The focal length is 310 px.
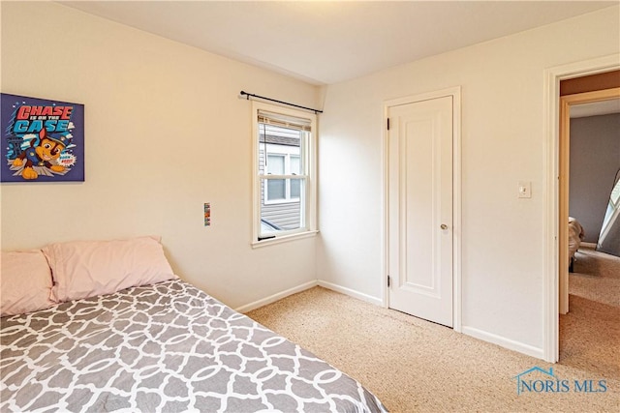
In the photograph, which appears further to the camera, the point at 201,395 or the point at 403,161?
the point at 403,161

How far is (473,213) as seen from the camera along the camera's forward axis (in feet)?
8.53

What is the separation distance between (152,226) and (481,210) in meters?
2.66

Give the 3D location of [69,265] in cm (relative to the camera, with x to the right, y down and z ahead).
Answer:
(-145, 36, 186)

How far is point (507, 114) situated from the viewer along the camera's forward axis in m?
2.39

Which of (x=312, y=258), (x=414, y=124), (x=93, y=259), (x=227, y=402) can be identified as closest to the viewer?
(x=227, y=402)

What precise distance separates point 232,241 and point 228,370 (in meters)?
1.87

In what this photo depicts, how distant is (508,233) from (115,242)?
9.55 feet

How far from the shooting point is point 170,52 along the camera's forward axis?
97.0 inches

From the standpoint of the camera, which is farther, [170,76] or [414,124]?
[414,124]

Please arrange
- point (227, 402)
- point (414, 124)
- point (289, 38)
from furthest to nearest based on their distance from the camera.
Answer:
point (414, 124) > point (289, 38) > point (227, 402)

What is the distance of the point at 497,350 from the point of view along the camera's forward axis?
241 centimetres

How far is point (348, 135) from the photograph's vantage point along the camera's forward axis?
3447mm

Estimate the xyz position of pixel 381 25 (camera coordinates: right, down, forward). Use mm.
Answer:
(509, -1294, 2207)

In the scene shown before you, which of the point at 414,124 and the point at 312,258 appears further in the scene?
the point at 312,258

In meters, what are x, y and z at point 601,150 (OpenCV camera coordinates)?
(5.30, -1.02, 5.62)

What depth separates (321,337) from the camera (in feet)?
8.61

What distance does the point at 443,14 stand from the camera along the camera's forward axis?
206cm

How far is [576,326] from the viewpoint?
2752 millimetres

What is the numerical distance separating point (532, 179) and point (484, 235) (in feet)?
1.81

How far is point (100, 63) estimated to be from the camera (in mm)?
2133

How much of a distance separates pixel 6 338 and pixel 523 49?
356 centimetres

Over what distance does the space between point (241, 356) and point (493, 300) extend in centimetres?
218
